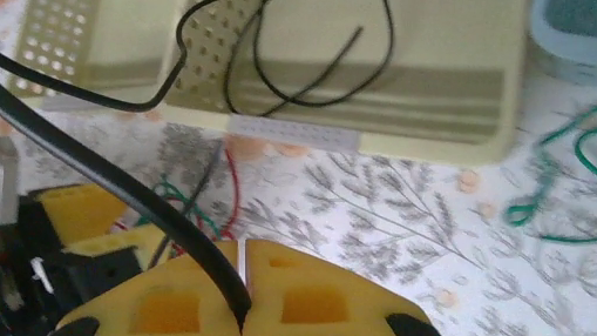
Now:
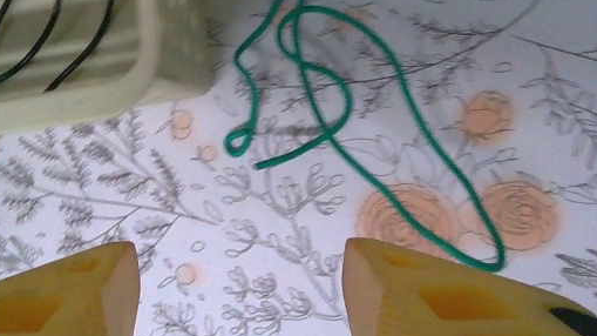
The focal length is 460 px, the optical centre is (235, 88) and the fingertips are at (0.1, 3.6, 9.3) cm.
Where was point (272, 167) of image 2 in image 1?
[546, 240]
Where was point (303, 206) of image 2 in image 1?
[570, 281]
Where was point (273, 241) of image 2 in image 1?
[533, 300]
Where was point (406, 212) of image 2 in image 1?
out of view
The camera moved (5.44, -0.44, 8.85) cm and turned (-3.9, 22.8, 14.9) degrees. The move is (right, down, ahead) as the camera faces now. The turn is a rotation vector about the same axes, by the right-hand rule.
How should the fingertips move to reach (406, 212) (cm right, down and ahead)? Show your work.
In image 1: out of view, so can't triangulate
Estimated depth ≈ 18.4 cm
Right of the camera = (x - centre x) × depth / focal length = (406 - 235) × 18.4 / 460 = 6.8 cm
Down from the camera = (y - centre y) × depth / focal length = (212 - 88) × 18.4 / 460 = 5.0 cm
From the fingertips = (right, down, depth) - fingertips = (6.8, 5.0, 18.4) - (0.1, 3.6, 9.3) = (6.7, 1.4, 9.1) cm
If I closed now, would that point be between the fingertips? no
